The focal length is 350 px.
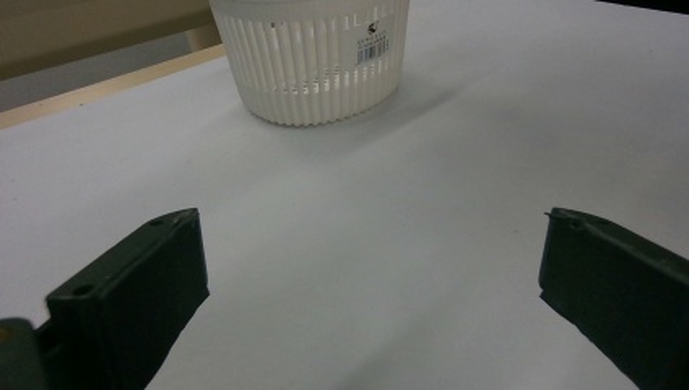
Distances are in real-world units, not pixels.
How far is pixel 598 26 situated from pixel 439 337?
0.476 metres

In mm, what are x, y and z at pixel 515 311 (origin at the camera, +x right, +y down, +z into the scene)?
(82, 55, 167)

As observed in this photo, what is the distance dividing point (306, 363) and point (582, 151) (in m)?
0.240

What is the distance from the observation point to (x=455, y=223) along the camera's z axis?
209mm

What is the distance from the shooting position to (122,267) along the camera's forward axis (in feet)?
0.216

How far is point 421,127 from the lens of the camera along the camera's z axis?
0.932 feet

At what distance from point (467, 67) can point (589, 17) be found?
0.245 m

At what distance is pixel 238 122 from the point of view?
29.9 cm

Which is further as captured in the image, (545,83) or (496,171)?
(545,83)

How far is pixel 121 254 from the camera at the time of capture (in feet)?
0.231

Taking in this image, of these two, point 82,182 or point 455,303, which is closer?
point 455,303

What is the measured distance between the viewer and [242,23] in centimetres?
23.4

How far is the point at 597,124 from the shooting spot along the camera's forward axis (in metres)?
0.281

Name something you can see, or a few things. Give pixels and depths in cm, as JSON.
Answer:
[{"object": "ribbed white basket", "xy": [314, 65], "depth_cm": 24.8}]

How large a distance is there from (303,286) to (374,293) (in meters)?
0.037

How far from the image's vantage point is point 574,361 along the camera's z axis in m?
0.150

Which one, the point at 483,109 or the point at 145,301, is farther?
the point at 483,109

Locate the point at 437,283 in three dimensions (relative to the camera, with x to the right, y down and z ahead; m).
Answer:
(0.048, 0.045, 0.180)
